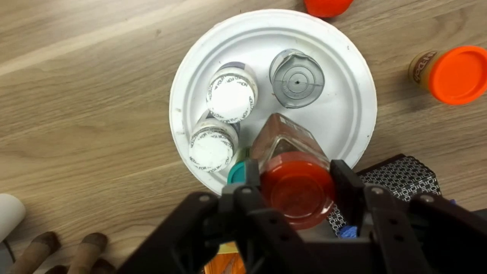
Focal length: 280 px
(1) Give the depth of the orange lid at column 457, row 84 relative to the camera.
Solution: 24.8cm or so.
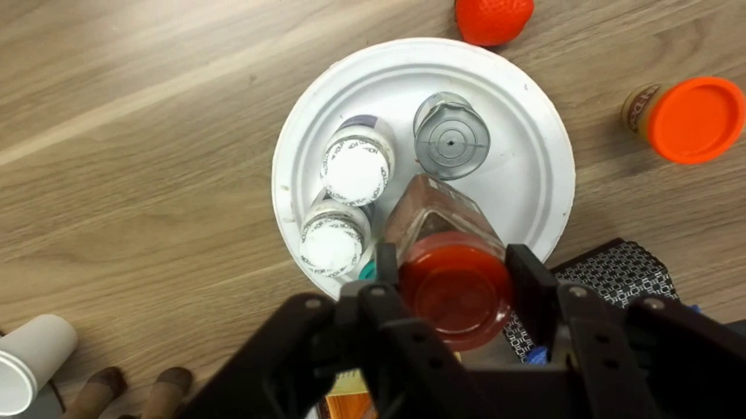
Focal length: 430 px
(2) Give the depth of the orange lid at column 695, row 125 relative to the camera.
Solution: 25.4cm or so.
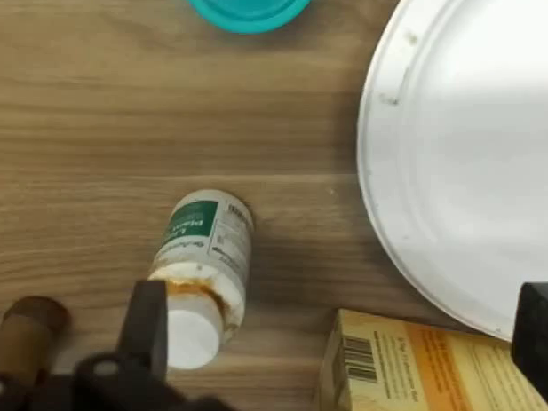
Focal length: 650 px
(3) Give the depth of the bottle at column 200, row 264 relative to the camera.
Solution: 24.5cm or so.
